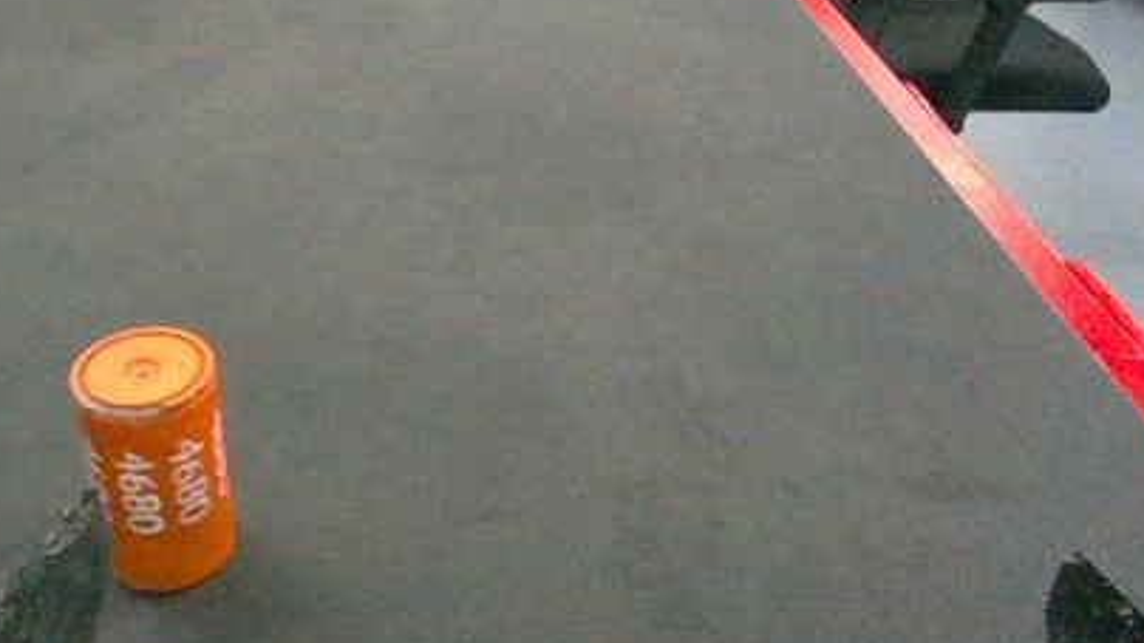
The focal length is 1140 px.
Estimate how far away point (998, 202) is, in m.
0.667
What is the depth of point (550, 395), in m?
0.489
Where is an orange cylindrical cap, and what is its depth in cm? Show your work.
Location: (145, 383)
Edge pixels: (137, 331), (171, 589)
Apparent size = √((171 - 137)² + (589 - 331)²) = 260 px
Actual size ≈ 8.8 cm
Distance = focal length · actual size / apparent size = 1140 · 8.8 / 260 = 38.6 cm
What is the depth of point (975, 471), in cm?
45.2
